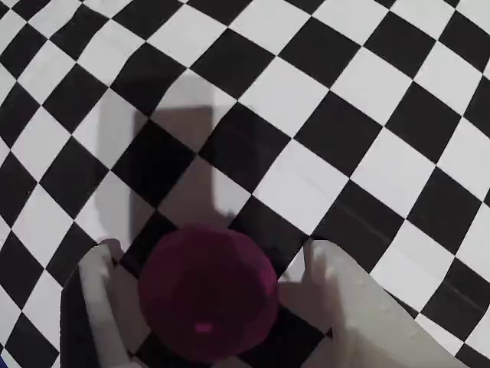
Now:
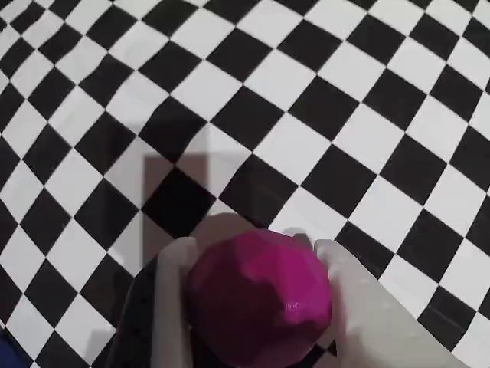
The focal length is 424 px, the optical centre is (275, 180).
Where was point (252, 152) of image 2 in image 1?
[237, 100]
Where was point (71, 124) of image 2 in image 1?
[40, 81]
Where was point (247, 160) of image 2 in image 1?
[231, 110]
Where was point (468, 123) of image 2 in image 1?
[482, 73]
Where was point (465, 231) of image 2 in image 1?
[483, 195]
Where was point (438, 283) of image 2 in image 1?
[454, 255]
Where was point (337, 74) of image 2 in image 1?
[334, 17]
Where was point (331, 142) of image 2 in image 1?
[329, 89]
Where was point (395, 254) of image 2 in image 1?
[405, 219]
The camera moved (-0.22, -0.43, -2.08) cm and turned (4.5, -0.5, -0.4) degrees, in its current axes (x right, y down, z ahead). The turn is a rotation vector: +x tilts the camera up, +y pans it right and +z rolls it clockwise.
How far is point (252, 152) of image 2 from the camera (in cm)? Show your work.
In image 1: (237, 100)
Lens distortion: small
Corrected for the turn = (237, 100) rotated by (-4.5, 0.5, 0.4) degrees = (242, 134)
Parallax in y = 134 - 152 = -18 px
Pixels from centre = 134 - 180 = -46 px
Depth = (focal length * move down - pixels from centre * move ahead) / parallax = (424 * (-0.43) - (-46) * (-2.08)) / (-18) = (-182.32 - 95.68) / (-18) = -278 / (-18) = 15.4 cm
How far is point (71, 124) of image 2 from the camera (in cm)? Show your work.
In image 1: (40, 81)
Lens distortion: too large to triangulate
Depth ~ 15.2 cm
